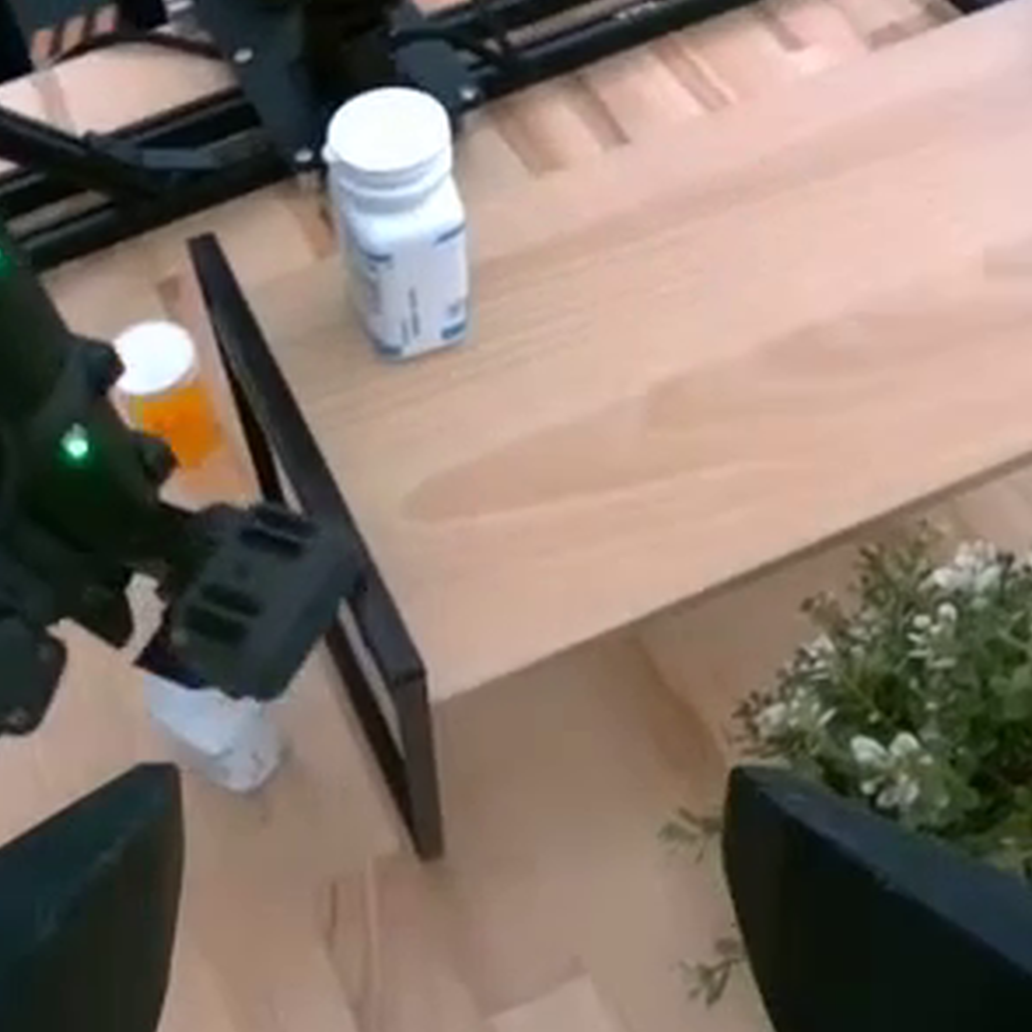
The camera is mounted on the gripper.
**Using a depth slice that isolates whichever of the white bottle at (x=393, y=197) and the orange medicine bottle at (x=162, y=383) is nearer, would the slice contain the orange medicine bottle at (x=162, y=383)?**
no

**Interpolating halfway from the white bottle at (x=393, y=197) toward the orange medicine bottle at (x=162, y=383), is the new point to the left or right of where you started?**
left

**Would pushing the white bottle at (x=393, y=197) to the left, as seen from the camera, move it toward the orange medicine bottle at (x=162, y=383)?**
yes

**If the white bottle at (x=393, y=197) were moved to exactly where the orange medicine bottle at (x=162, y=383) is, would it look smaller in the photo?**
yes

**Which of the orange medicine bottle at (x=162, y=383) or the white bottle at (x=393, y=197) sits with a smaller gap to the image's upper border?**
the white bottle

